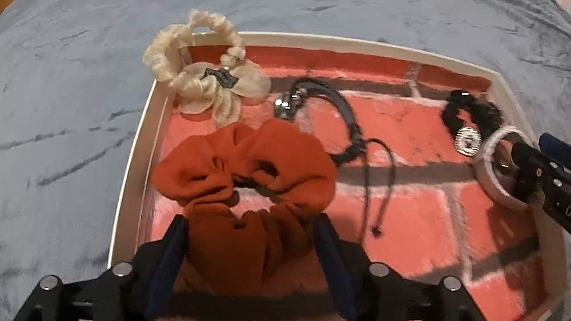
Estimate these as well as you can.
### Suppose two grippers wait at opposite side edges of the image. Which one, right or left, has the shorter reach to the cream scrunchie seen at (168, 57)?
left

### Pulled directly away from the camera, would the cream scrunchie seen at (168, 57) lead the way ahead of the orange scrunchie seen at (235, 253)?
yes

